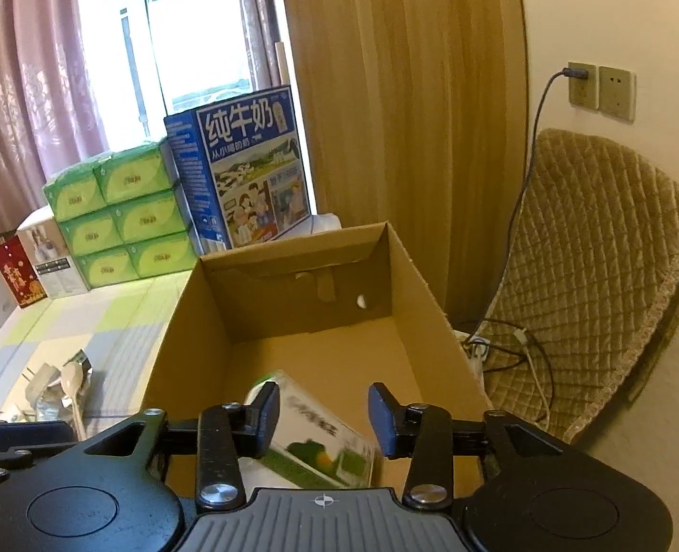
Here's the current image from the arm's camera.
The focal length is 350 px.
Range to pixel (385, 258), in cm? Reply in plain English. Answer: The distance between the lens and pixel (385, 258) is 39.7cm.
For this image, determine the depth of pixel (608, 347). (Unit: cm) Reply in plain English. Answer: Along the camera's viewing axis, pixel (608, 347) is 44.8cm out.
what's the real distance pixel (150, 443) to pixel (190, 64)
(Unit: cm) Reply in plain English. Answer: The vector from pixel (150, 443) to pixel (190, 64) has a length of 179.3cm.
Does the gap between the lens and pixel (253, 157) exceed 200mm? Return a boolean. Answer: True
